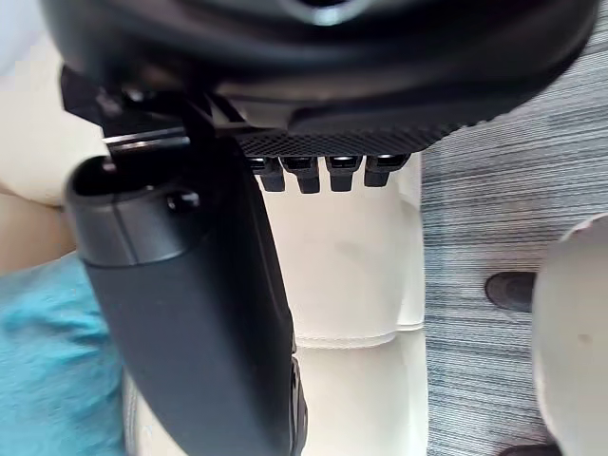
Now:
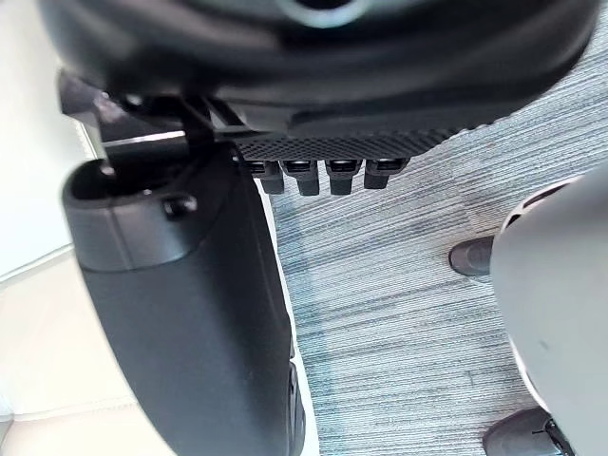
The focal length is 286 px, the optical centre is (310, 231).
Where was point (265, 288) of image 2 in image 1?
on the gripper
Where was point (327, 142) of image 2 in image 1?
on the gripper
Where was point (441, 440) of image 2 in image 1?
out of view
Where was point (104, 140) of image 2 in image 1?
on the gripper
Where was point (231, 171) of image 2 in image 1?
on the gripper
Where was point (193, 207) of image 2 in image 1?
on the gripper
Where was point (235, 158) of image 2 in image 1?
on the gripper
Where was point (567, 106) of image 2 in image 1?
out of view
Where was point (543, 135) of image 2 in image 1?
out of view
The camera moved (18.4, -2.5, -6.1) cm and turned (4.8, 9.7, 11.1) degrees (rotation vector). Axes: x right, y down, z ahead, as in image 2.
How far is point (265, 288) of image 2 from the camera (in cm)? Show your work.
In image 1: it moves with the camera, so can't triangulate
Estimated depth: about 6.8 cm
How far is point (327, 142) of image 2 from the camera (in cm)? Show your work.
In image 1: it moves with the camera, so can't triangulate
Estimated depth: about 7.3 cm
